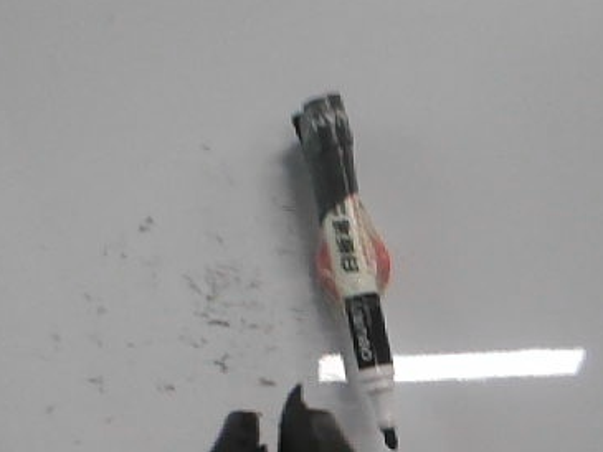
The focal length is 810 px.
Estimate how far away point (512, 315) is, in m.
0.334
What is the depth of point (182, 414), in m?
0.326
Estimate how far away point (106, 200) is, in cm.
34.0
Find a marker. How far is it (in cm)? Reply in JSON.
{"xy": [354, 264], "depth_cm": 31.0}
